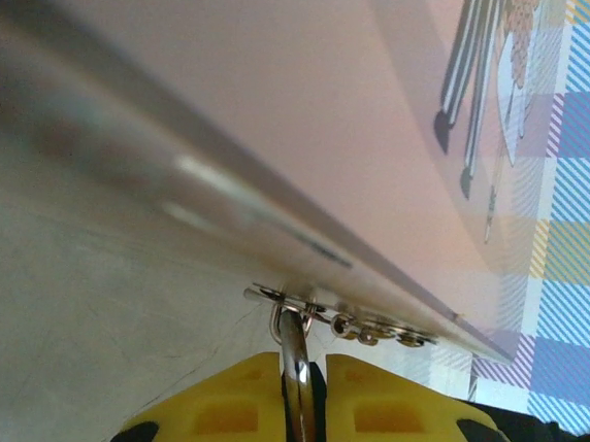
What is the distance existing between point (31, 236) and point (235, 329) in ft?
0.257

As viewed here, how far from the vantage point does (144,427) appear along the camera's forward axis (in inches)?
2.42

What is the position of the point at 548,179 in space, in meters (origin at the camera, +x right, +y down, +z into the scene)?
(0.360, -0.059, 0.564)

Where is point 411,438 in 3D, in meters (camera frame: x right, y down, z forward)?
(0.017, 0.032, 0.058)

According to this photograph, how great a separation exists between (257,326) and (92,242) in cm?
7.7

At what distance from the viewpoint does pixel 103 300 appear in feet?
0.344

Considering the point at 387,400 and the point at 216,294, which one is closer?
the point at 387,400

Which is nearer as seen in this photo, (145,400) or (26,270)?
(26,270)

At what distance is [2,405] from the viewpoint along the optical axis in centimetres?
8.8

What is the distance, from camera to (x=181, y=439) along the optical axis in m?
0.059

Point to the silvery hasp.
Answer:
(288, 303)

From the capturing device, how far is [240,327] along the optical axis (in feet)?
0.496

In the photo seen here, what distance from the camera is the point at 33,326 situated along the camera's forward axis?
9.2 centimetres

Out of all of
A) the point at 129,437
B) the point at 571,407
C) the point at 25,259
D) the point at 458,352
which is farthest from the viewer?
the point at 571,407

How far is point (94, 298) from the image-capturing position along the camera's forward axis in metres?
0.103

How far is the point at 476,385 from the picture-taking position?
64.7cm

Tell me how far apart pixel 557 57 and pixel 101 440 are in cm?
66.0

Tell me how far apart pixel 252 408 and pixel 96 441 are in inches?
2.63
